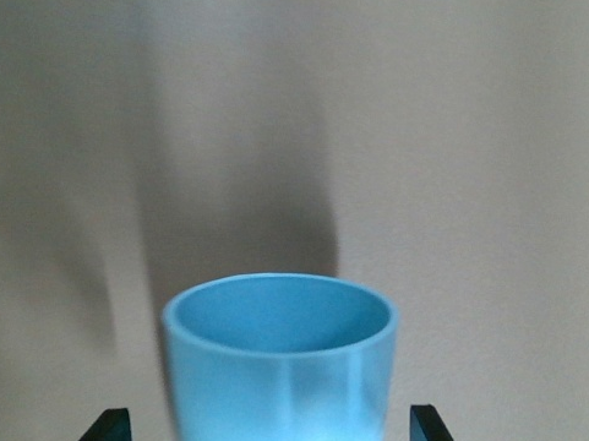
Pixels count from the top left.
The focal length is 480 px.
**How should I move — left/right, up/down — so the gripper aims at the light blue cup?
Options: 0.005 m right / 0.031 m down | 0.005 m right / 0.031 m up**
0.005 m right / 0.031 m up

